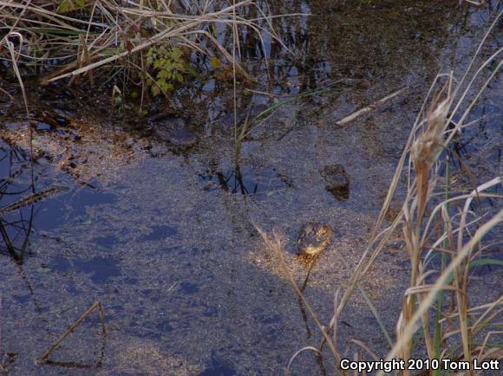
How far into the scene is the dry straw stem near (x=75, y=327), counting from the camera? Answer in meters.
about 4.072 meters
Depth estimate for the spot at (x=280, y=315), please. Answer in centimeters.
about 415.1 centimeters
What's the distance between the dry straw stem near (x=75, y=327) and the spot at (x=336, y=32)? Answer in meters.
about 2.658 meters
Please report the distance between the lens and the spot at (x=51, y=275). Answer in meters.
about 4.351 meters
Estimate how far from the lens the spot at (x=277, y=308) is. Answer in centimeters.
about 418.0 centimeters
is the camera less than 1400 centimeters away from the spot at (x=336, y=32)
yes
